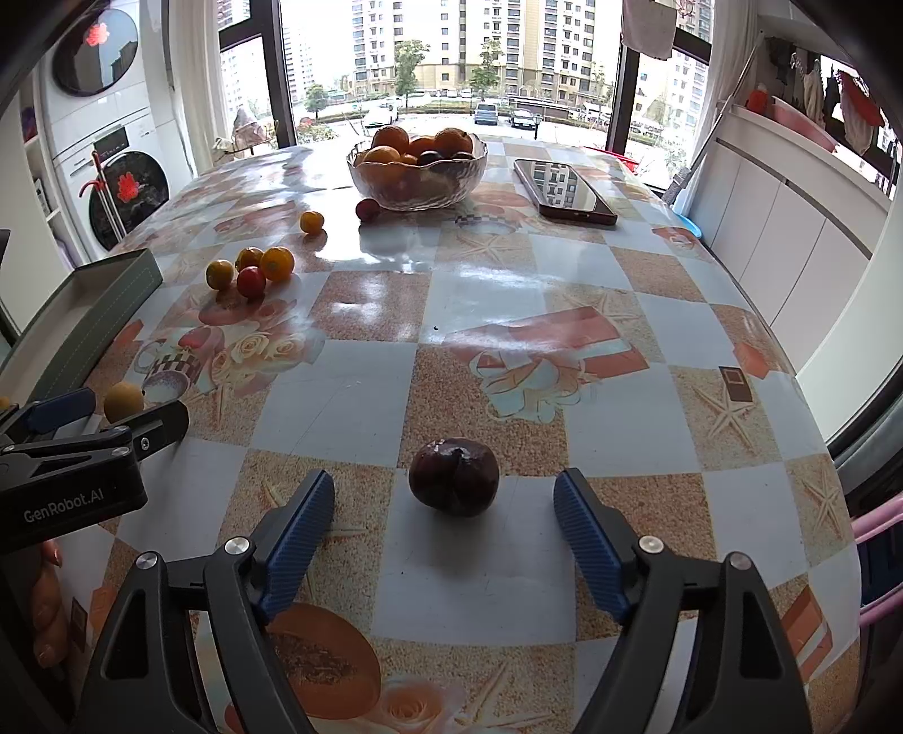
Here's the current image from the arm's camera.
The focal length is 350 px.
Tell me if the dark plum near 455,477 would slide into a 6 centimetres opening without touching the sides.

Yes

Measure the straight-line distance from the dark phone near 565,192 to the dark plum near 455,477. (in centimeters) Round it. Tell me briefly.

Roughly 30 centimetres in a straight line.

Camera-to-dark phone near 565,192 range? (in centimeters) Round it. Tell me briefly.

Approximately 28 centimetres.

